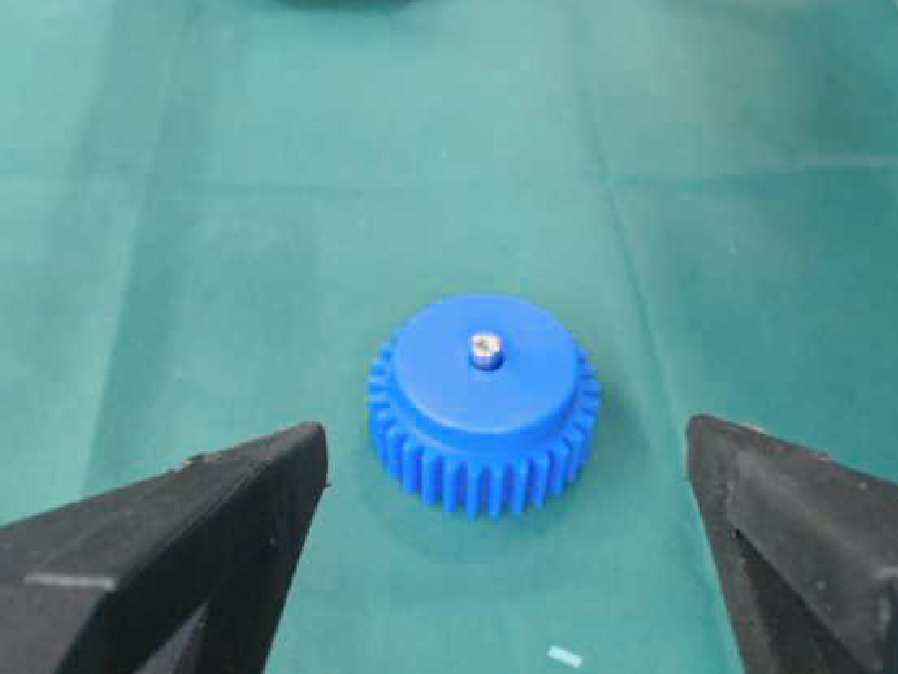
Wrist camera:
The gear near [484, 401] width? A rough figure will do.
approximately 9 centimetres
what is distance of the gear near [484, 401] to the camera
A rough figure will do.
approximately 40 centimetres
